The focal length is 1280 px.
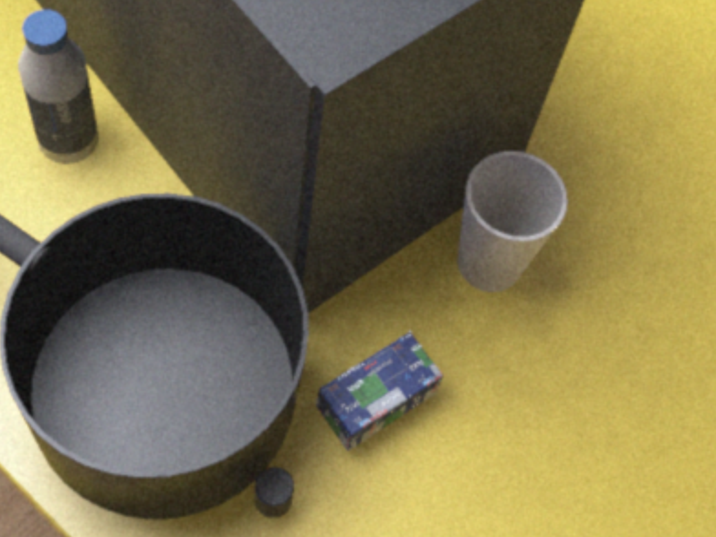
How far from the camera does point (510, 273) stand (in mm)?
964

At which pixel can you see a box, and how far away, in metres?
(379, 391), 0.919 metres

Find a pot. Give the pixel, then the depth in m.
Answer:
[136,336], 0.958 m

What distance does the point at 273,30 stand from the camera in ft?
2.337

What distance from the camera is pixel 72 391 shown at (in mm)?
936

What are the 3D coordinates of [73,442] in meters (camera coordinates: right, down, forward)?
(-0.201, 0.123, 0.920)

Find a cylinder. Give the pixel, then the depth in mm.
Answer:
[274, 492], 886 mm

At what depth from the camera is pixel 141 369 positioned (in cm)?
94.8

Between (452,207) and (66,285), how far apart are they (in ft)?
0.993

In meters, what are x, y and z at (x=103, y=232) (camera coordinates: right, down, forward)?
(-0.180, -0.025, 0.908)

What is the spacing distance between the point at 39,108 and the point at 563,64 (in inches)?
17.57

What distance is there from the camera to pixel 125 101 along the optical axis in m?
1.028

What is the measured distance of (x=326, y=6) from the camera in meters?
0.722

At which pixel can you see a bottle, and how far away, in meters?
(57, 90), 0.926 meters

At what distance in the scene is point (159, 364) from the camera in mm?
951

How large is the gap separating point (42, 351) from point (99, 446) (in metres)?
0.085

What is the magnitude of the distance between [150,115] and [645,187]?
40.7 centimetres

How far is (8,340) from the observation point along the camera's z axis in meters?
0.846
